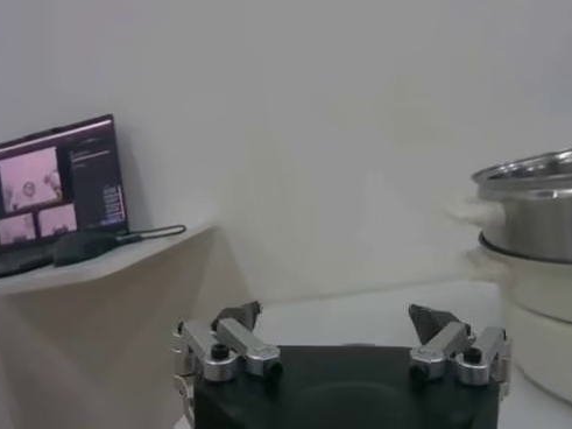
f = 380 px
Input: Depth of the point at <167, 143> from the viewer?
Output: 83.6 centimeters
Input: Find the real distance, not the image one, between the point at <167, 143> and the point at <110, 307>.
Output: 41.0 centimeters
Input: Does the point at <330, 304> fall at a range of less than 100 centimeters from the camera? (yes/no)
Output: yes
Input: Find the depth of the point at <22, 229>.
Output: 89.5 centimeters
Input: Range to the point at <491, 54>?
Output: 65.0 centimeters
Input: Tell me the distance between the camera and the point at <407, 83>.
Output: 69.3 centimeters
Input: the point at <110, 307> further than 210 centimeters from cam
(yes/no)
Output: no
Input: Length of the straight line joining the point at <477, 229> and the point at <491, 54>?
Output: 31.6 centimeters
